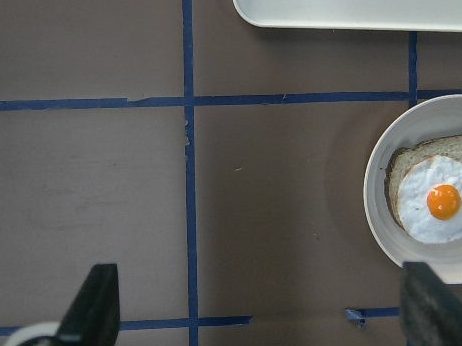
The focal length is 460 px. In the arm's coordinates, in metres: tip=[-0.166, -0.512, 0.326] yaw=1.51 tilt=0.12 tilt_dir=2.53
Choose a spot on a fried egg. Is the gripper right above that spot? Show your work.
Fried egg: pixel (440, 197)
Spot straight below the gripper: (214, 160)
Gap right in the picture ≈ 0.227 m
Gap up in the picture ≈ -0.040 m
Picture right, in the arm's axes = (cos(yaw), sin(yaw)) = (cos(1.51), sin(1.51)) = (0.061, 0.998)
Picture up, in the arm's axes = (-sin(yaw), cos(yaw)) = (-0.998, 0.061)
Move = gap right × picture right + gap up × picture up = 0.227 × (0.061, 0.998) + (-0.040) × (-0.998, 0.061) = (0.054, 0.224) m
Target = tip + move = (-0.166, -0.512) + (0.054, 0.224) = (-0.112, -0.288) m
Distance to move = √(0.054² + 0.224²) = 0.230 m
Lined up (within 0.02 m)? 0.230 ≥ 0.02, so no
